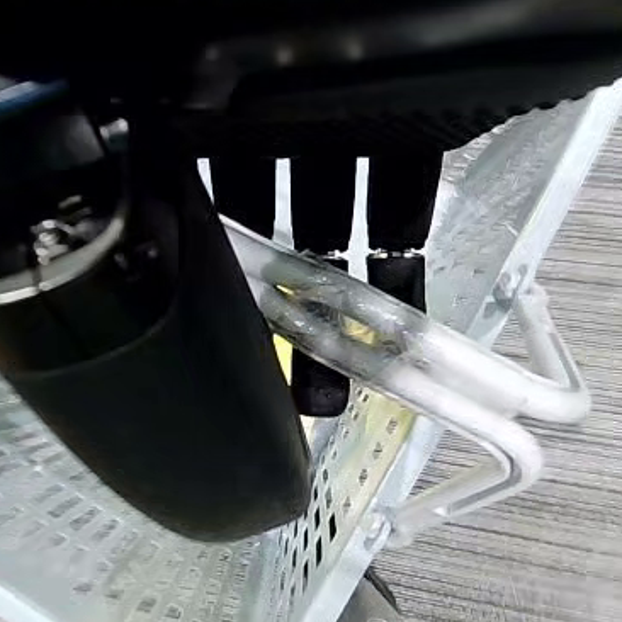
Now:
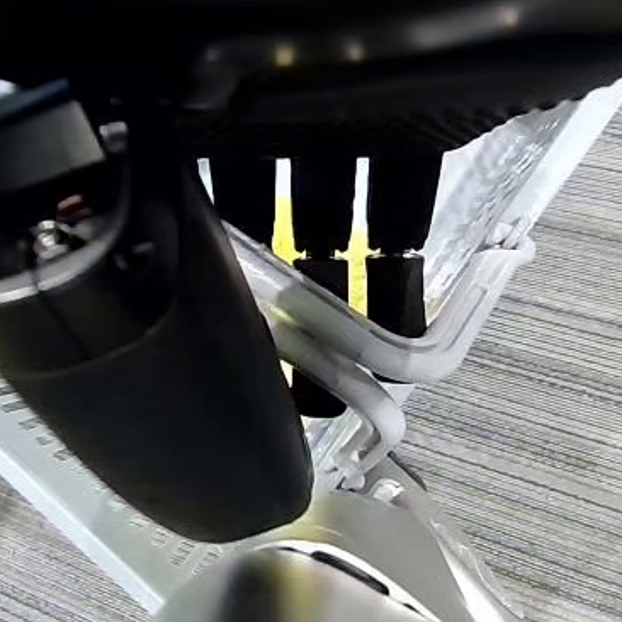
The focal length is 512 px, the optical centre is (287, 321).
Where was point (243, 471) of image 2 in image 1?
on the gripper
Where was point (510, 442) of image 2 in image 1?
hidden
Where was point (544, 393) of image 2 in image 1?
hidden
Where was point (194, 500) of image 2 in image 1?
on the gripper
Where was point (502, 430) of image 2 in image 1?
hidden
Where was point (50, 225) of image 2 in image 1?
on the gripper
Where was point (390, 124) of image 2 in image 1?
on the gripper
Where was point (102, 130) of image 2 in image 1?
on the gripper
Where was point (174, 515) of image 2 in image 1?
on the gripper
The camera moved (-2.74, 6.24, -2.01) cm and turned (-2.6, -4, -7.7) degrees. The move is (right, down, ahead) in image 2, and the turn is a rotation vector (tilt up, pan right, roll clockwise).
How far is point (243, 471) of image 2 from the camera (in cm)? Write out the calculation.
Same point in image 1: it moves with the camera, so can't triangulate
Depth ≈ 8.3 cm
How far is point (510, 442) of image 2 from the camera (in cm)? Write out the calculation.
Same point in image 1: hidden, so can't triangulate
Depth ≈ 58.3 cm
